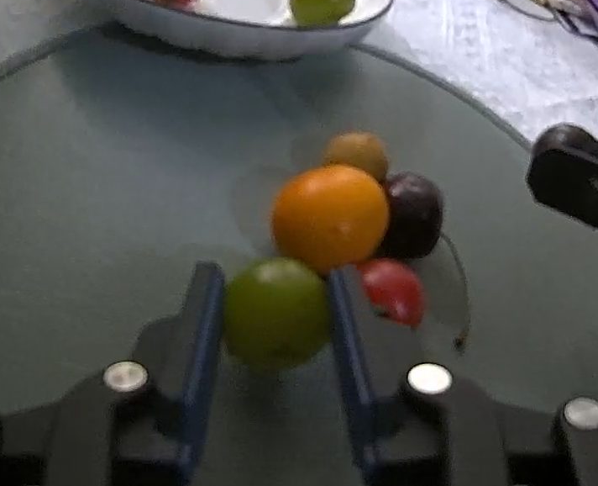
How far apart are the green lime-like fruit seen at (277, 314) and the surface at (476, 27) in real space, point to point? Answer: 283mm.
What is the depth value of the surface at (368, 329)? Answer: 98mm.
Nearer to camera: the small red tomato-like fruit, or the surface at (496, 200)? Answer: The small red tomato-like fruit.
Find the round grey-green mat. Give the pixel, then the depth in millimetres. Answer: (8, 250), 135mm
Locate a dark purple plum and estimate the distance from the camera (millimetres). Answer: (413, 214), 166mm
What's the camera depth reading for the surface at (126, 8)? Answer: 174mm.
